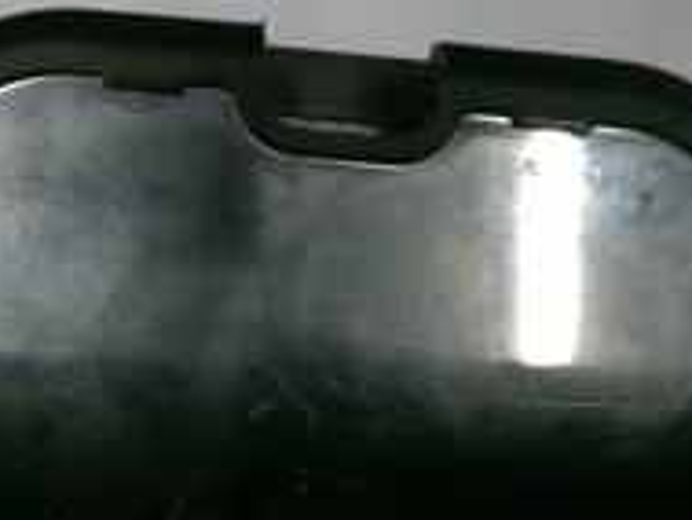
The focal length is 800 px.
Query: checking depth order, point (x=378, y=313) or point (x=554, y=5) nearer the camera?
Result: Point (x=378, y=313).
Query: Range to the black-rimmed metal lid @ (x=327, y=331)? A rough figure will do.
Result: Approximately 3 in.
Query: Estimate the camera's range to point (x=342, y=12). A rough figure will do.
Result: Approximately 6 in.
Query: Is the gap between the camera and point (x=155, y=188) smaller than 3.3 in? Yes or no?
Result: Yes.
